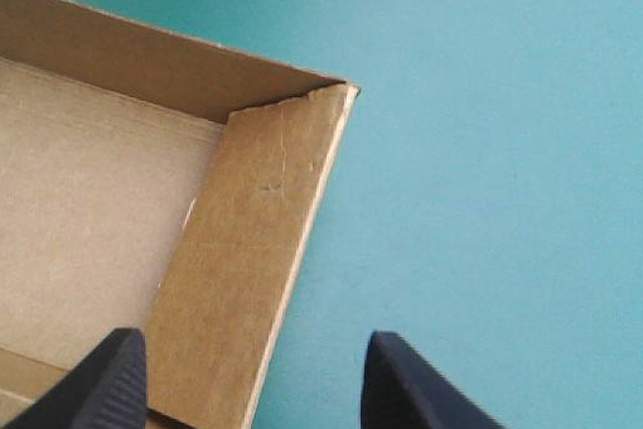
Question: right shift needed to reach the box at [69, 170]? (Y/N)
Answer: N

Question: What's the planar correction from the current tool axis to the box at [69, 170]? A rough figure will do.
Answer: Left 12 centimeters, down 4 centimeters

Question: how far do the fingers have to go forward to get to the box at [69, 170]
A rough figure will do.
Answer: Approx. 28 centimeters

